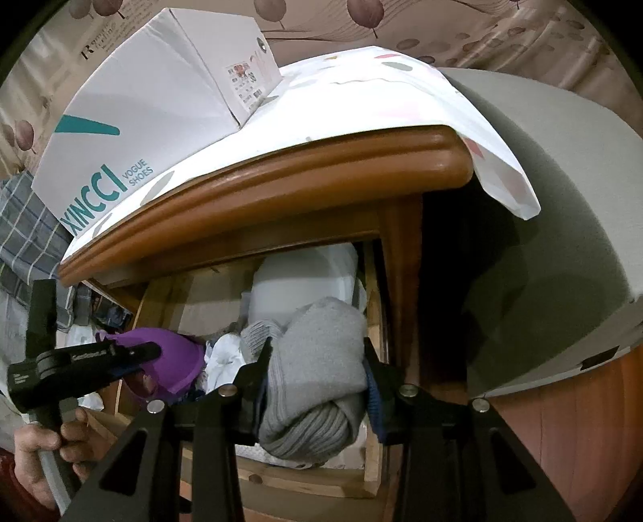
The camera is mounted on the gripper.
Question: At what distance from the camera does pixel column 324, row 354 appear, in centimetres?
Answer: 9.3 cm

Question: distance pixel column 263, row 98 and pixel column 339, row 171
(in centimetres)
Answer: 16.2 cm

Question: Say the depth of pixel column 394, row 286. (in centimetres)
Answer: 21.9 cm

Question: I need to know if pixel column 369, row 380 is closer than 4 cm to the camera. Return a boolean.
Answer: false

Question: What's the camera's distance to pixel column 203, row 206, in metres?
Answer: 0.112 m

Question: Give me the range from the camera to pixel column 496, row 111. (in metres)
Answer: 0.135 m

